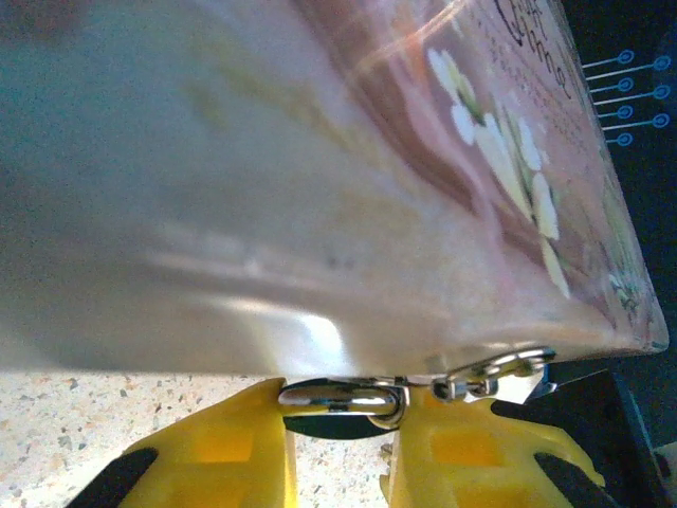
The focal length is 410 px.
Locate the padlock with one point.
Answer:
[344,399]

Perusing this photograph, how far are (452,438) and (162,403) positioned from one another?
0.124 meters

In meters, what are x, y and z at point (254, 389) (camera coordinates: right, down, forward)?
(-0.017, 0.027, 0.083)

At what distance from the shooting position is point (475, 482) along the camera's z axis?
5.7 centimetres

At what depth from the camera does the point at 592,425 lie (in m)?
0.152

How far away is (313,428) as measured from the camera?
84 mm

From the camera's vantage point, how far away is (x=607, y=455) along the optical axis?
0.146 m

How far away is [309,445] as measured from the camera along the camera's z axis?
219mm

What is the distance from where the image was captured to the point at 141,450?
0.204ft

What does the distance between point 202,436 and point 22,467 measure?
96mm

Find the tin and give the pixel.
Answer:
(264,191)

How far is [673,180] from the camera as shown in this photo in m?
0.538

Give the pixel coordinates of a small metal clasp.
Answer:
(497, 370)

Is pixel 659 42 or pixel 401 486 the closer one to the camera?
pixel 401 486

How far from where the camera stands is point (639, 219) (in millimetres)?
564

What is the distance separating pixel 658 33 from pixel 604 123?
0.120 m

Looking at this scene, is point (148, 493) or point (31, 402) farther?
point (31, 402)

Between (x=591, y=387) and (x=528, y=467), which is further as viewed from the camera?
(x=591, y=387)

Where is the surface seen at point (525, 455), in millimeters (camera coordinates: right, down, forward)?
(28, 30, 61)

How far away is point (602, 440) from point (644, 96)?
584 millimetres
